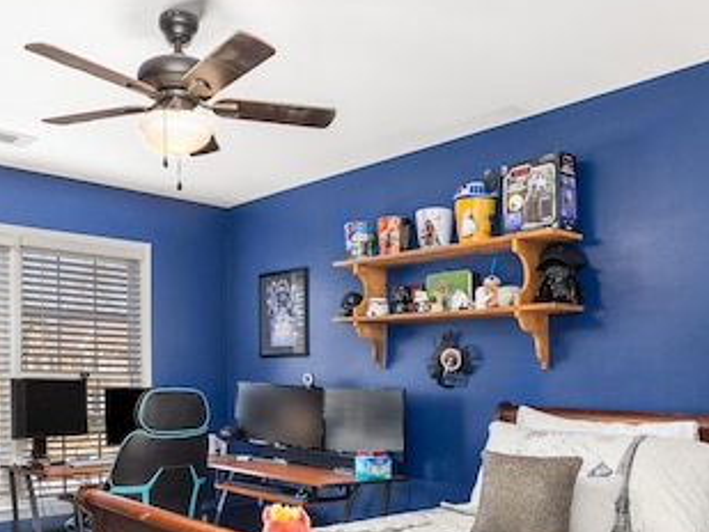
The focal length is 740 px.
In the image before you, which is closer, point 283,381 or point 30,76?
point 30,76

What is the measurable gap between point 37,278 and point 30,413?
89 centimetres

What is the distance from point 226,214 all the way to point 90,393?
172 centimetres

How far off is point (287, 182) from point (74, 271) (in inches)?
59.9

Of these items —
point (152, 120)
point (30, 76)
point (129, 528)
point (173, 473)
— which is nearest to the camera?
point (129, 528)

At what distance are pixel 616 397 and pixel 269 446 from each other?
88.1 inches

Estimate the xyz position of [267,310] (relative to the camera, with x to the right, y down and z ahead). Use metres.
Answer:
(-0.62, 0.32, 5.12)

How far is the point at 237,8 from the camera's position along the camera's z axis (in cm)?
260

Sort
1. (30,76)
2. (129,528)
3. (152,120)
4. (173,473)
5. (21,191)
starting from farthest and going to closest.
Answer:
(21,191) > (173,473) > (30,76) > (152,120) > (129,528)

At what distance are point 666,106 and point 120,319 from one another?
3.35 metres

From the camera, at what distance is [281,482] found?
13.1ft

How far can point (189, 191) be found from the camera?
5.07m

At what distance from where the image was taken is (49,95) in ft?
10.6

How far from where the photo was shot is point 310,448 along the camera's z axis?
4.38 m

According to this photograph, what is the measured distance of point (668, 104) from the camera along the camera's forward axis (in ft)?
11.3

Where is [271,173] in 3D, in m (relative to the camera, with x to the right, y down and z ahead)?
(-0.53, -0.58, 4.71)

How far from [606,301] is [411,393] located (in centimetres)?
119

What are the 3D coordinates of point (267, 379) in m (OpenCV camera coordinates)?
(-0.62, 0.80, 5.10)

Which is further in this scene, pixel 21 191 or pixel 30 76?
pixel 21 191

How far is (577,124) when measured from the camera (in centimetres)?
371

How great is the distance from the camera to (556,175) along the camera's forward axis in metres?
3.52

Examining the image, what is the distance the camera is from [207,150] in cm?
289
